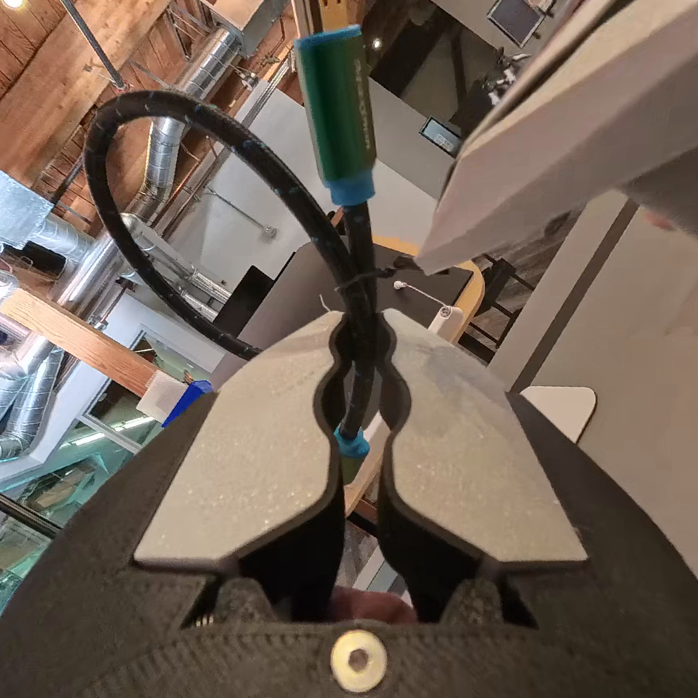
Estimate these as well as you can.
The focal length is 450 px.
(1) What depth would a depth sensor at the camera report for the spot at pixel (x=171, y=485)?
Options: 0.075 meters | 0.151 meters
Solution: 0.075 meters
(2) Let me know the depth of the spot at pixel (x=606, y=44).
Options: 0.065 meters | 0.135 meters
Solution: 0.065 meters
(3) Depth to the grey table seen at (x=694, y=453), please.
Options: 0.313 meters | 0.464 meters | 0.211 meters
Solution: 0.313 meters
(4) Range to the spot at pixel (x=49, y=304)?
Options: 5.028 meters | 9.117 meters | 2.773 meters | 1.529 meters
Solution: 2.773 meters
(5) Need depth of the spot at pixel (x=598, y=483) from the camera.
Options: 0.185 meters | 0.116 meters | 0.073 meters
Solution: 0.073 meters
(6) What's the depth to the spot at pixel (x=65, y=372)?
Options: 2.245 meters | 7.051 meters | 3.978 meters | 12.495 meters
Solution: 3.978 meters
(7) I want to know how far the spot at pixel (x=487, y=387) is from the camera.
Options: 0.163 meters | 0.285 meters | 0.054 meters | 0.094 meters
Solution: 0.094 meters
